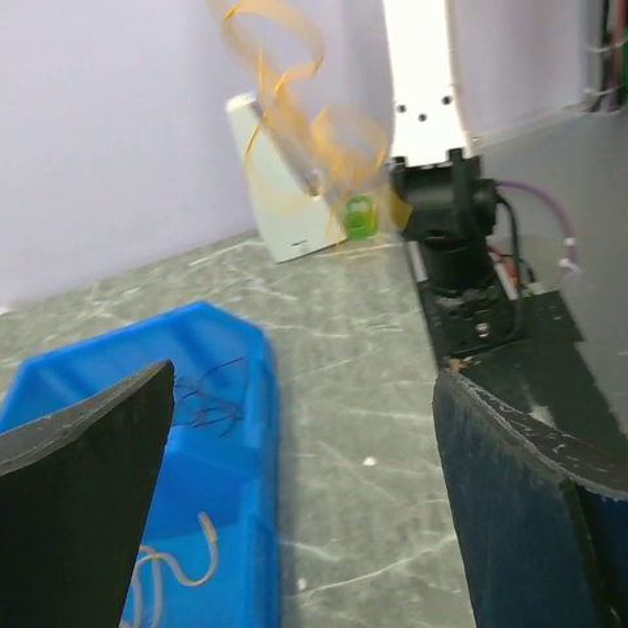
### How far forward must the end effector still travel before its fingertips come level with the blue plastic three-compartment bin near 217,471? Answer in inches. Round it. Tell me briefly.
3 inches forward.

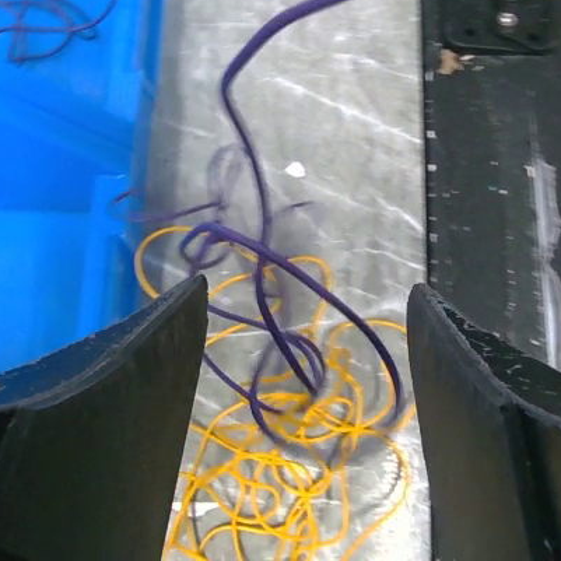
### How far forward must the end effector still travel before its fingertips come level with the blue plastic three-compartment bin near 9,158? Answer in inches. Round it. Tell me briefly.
3 inches forward.

